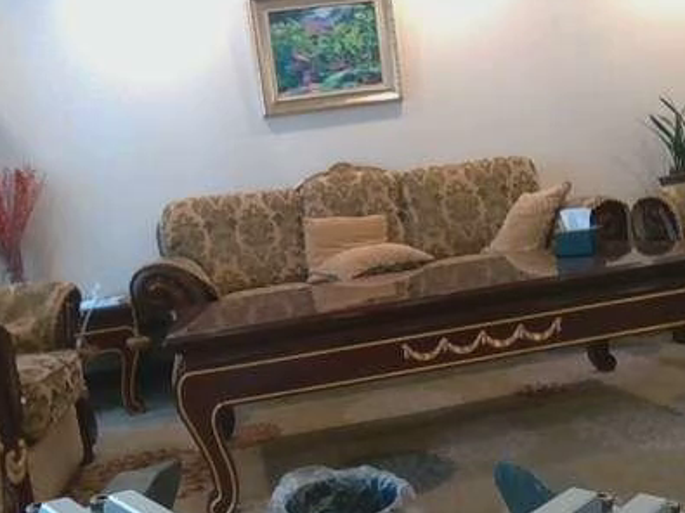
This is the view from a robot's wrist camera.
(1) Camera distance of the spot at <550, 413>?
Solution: 2.314 metres
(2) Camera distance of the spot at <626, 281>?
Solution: 1.951 metres
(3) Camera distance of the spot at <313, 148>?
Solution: 3.957 metres
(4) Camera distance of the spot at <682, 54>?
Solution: 4.325 metres
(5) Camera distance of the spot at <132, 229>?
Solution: 3.780 metres
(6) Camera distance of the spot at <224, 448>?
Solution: 1.774 metres
